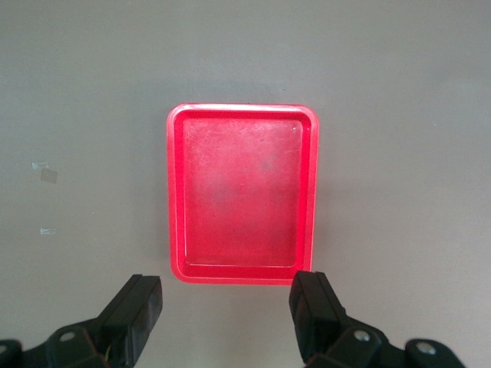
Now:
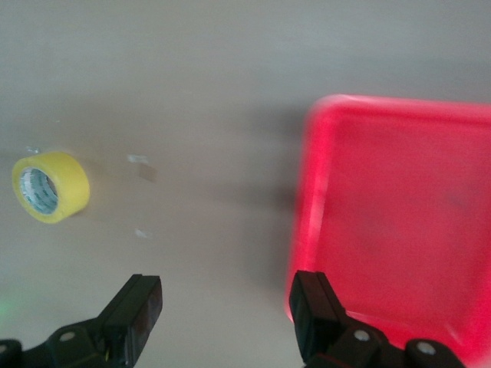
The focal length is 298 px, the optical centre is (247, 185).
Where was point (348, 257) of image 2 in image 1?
[211, 220]
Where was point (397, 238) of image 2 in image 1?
[239, 199]
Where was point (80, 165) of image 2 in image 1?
out of view
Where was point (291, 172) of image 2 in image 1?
[162, 161]
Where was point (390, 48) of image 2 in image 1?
[210, 76]
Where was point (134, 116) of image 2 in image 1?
[36, 131]
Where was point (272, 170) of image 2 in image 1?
[148, 162]
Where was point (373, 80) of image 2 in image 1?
[204, 95]
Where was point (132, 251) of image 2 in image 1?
[37, 251]
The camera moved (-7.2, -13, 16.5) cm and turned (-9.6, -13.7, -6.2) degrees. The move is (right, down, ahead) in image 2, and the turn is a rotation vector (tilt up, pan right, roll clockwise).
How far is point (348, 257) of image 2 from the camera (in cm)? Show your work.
Match in image 1: (211, 220)
Lens distortion: small
Corrected for the turn = (211, 220) rotated by (9.6, 13.7, 6.2) degrees = (282, 170)
Shift in y = 170 - 257 = -87 px
Pixels from centre = 170 - 185 = -15 px
Depth = (focal length · move down - pixels from centre · move ahead) / shift = (298 · (-13) - (-15) · 16.5) / (-87) = (-3874 - (-247.5)) / (-87) = -3626.5 / (-87) = 41.7 cm
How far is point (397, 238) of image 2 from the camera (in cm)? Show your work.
Match in image 1: (239, 199)
Lens distortion: small
Corrected for the turn = (239, 199) rotated by (9.6, 13.7, 6.2) degrees = (313, 151)
Shift in y = 151 - 238 = -87 px
Pixels from centre = 151 - 185 = -34 px
Depth = (focal length · move down - pixels from centre · move ahead) / shift = (298 · (-13) - (-34) · 16.5) / (-87) = (-3874 - (-561)) / (-87) = -3313 / (-87) = 38.1 cm
